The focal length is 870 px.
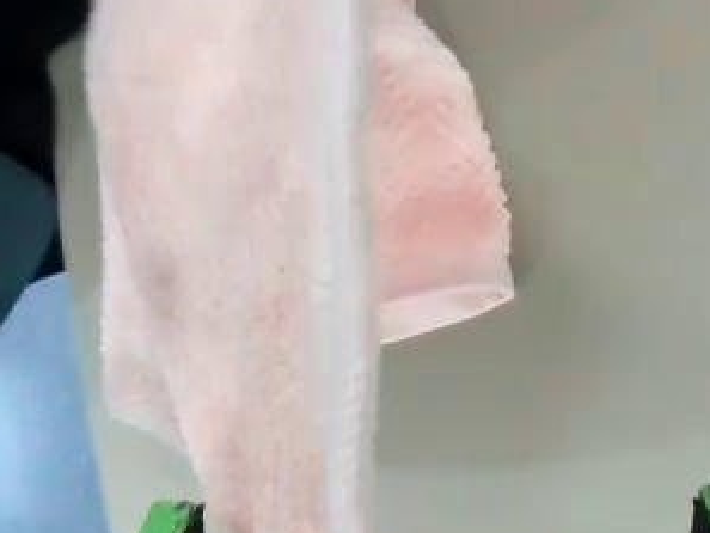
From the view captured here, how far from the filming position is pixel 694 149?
0.389 m

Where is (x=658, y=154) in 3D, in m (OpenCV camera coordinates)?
(0.145, -0.055, 0.397)

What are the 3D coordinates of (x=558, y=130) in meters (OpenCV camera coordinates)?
(0.099, -0.067, 0.415)

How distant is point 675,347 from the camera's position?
1.346ft

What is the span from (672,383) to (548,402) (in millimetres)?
66

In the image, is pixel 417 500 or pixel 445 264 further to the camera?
pixel 417 500

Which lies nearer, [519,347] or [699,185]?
[699,185]

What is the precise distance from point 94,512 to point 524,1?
5.681ft

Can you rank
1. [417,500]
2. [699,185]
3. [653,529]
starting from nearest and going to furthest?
[699,185], [653,529], [417,500]

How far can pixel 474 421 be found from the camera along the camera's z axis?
462 mm

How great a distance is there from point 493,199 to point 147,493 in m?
0.319

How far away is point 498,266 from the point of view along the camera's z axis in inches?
17.15

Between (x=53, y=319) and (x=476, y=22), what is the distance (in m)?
1.547

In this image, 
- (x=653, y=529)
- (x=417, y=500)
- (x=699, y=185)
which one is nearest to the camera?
(x=699, y=185)

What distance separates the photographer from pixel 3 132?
0.509 metres

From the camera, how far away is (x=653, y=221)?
404mm

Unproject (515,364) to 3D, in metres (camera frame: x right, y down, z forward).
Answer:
(0.083, 0.051, 0.447)

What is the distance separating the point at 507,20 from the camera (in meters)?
0.415

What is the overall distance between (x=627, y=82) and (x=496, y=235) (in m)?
0.101

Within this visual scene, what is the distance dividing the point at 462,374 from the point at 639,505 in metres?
0.119

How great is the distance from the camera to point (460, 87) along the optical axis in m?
0.400

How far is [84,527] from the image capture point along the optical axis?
187.1 cm

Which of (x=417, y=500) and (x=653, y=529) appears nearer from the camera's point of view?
(x=653, y=529)
